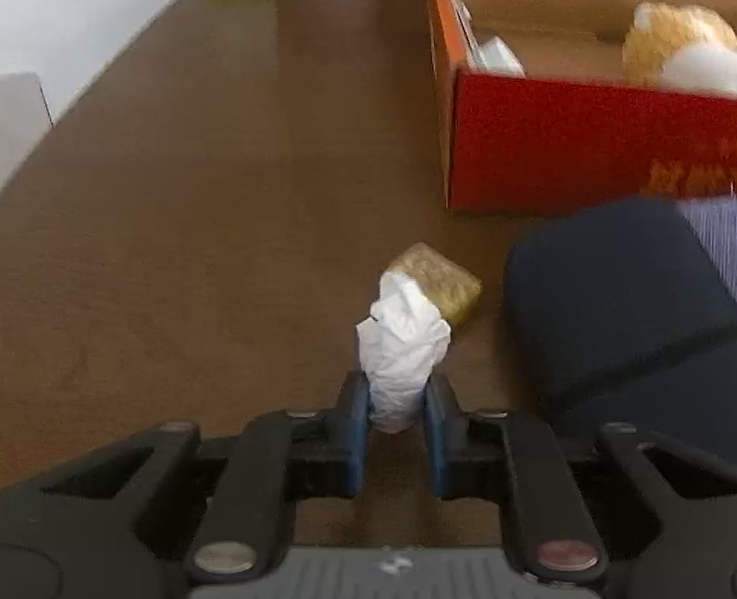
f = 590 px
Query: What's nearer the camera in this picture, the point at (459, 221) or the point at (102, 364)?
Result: point at (102, 364)
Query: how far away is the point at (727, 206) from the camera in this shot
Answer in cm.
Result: 18.6
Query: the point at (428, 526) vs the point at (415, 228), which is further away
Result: point at (415, 228)
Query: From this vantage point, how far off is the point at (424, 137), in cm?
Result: 30.4
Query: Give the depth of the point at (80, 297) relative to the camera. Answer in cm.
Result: 23.0
